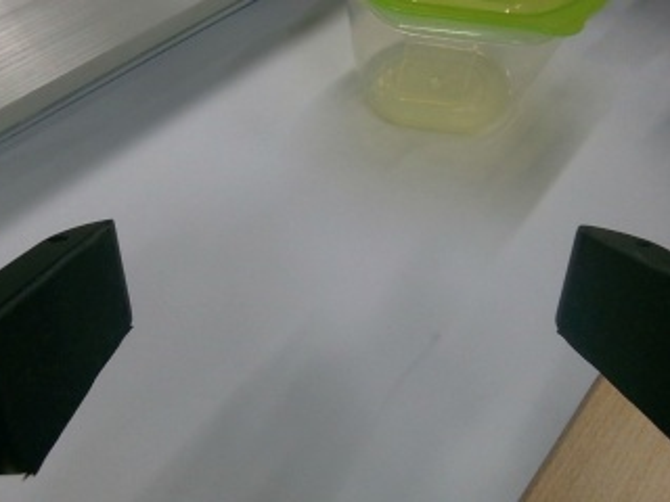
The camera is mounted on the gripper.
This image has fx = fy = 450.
(1) What's the camera's distance to point [47, 275]?
Solution: 2.7 in.
(2) how far between point [369, 358] and point [543, 65]
Solution: 7.3 in.
(3) Point [310, 49] and point [369, 358]: which one is nearer to the camera?
Solution: Point [369, 358].
(4) Find which of point [543, 65] and point [315, 277] lies farther from the camera.
Solution: Point [543, 65].
(5) I'd like to know which is nearer the camera: point [199, 208] or point [650, 262].
Solution: Point [650, 262].
